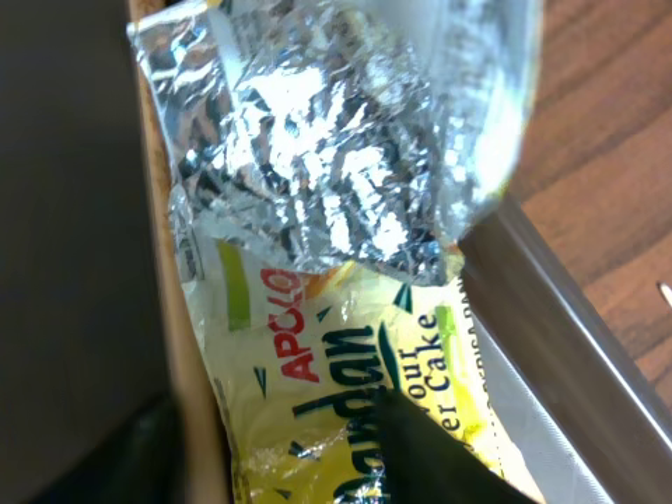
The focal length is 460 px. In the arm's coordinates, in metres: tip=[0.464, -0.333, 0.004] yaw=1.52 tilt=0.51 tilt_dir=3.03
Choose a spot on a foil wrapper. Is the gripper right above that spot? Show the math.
Foil wrapper: pixel (345, 104)
Where the gripper would land: (273, 413)
Offset right in the picture: about 0.010 m
Offset up in the picture: about 0.057 m
Picture right, in the arm's axes = (cos(yaw), sin(yaw)) = (cos(1.52), sin(1.52)) = (0.051, 0.999)
Picture up, in the arm's axes = (-sin(yaw), cos(yaw)) = (-0.999, 0.051)
Move = offset right * picture right + offset up * picture up = 0.010 * (0.051, 0.999) + 0.057 * (-0.999, 0.051) = (-0.056, 0.013) m
Target = tip + move = (0.464, -0.333) + (-0.056, 0.013) = (0.408, -0.320) m
Length of the move = sqrt((-0.056)^2 + 0.013^2) = 0.057 m
Lined up (within 0.02 m)? 0.057 >= 0.02, so no
